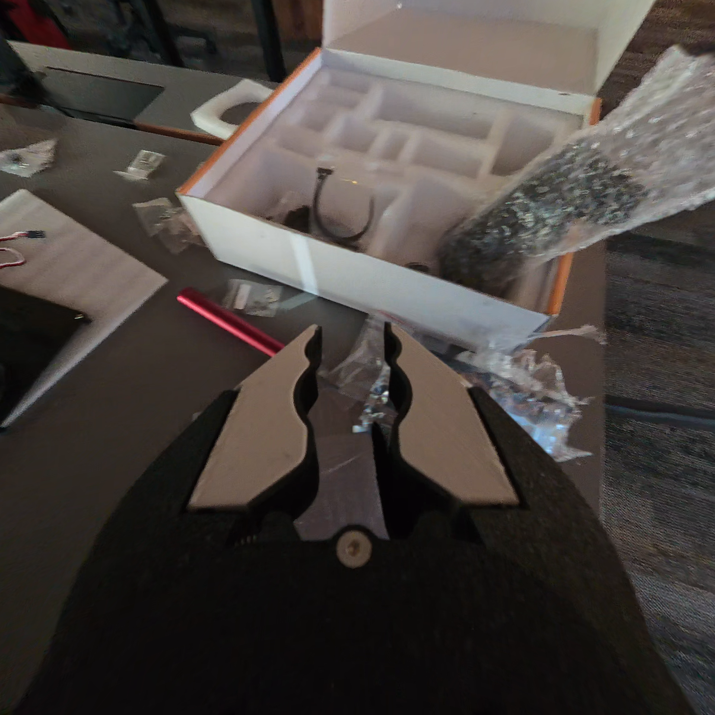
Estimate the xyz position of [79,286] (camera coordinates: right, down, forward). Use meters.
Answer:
(-0.310, -0.079, 0.334)

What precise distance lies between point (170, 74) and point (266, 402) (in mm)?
727

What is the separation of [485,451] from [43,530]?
0.35 meters

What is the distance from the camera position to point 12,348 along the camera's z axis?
0.970ft

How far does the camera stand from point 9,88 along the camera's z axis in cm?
51.5

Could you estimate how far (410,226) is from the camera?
32.5cm

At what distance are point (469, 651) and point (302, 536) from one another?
0.737 ft

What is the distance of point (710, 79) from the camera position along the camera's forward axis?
0.528 feet

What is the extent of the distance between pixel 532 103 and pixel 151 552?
483 millimetres

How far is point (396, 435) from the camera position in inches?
3.07

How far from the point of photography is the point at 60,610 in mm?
221

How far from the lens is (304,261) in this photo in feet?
0.92

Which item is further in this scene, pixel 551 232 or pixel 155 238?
pixel 155 238

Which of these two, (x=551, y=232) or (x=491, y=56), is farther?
(x=491, y=56)

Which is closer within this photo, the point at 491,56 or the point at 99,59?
the point at 491,56

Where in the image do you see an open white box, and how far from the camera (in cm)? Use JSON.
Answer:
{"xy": [387, 278], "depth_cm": 25.1}

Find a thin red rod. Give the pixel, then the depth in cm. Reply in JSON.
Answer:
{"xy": [228, 321], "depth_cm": 29.6}

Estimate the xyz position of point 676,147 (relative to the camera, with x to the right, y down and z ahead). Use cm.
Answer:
(17.6, -11.6, 16.6)

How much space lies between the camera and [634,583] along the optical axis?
0.78m
